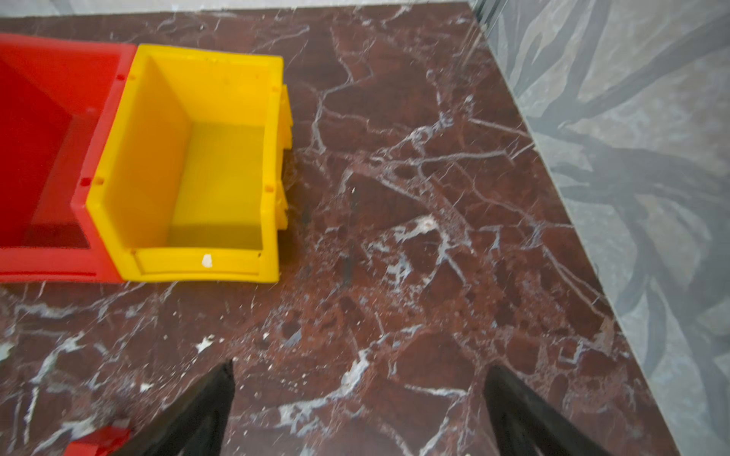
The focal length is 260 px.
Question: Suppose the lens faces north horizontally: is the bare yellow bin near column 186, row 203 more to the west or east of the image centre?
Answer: west

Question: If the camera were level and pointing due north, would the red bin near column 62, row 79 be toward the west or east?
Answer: west

